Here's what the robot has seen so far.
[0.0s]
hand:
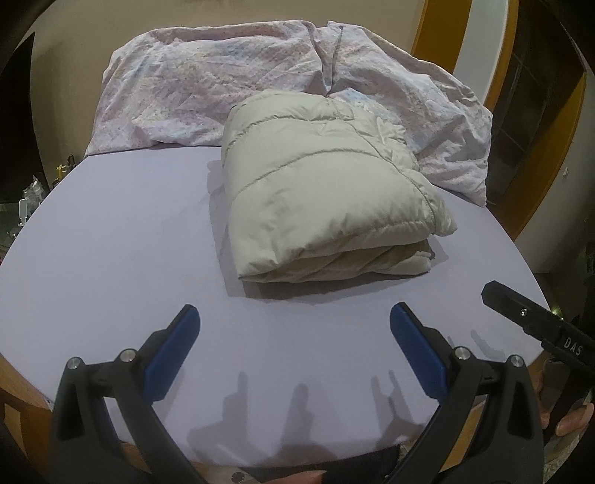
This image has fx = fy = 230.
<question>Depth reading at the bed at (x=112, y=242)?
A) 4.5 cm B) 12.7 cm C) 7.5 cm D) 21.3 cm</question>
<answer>D)</answer>
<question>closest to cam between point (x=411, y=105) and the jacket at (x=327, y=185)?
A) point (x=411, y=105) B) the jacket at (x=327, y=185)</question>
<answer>B)</answer>
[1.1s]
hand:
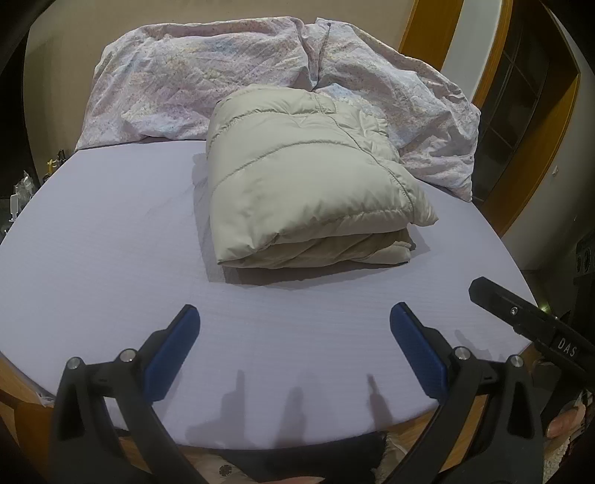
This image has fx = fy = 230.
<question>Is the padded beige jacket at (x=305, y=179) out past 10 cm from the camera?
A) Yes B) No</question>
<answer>A)</answer>
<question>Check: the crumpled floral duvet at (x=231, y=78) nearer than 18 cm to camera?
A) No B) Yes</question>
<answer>A)</answer>
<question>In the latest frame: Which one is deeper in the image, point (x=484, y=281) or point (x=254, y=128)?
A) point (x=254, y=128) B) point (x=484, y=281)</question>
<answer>A)</answer>
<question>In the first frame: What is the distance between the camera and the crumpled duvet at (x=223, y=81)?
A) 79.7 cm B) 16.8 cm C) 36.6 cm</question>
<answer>C)</answer>
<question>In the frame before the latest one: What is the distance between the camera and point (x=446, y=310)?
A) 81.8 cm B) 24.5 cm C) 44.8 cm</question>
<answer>B)</answer>
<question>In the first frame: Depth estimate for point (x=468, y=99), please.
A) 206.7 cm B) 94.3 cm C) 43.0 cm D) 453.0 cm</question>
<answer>C)</answer>
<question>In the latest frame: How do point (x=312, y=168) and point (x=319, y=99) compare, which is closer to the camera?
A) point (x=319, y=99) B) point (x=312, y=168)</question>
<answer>B)</answer>
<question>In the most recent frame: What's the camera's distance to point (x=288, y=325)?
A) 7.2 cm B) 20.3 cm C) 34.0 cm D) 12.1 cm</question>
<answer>B)</answer>
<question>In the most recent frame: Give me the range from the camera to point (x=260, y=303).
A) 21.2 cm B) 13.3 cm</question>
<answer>A)</answer>
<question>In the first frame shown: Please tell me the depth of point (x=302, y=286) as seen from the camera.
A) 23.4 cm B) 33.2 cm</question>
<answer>A)</answer>
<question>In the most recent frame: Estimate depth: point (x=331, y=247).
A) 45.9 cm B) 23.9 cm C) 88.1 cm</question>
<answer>B)</answer>
